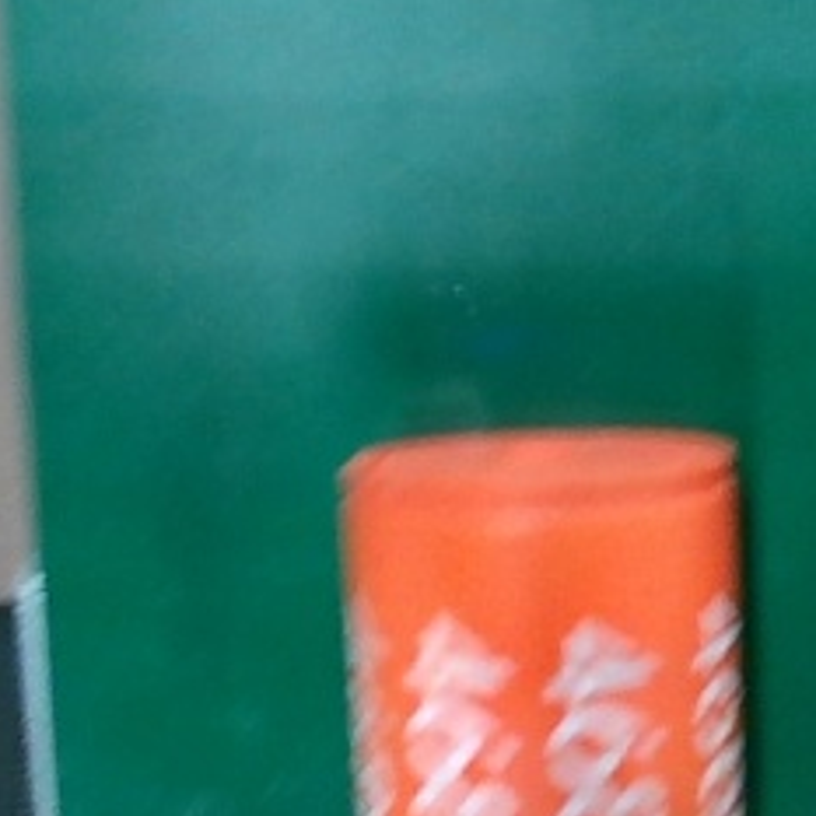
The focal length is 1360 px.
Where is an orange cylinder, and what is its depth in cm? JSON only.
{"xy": [541, 579], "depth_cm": 14.7}
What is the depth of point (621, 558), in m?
0.15
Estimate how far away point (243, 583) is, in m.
0.18
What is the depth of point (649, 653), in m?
0.15
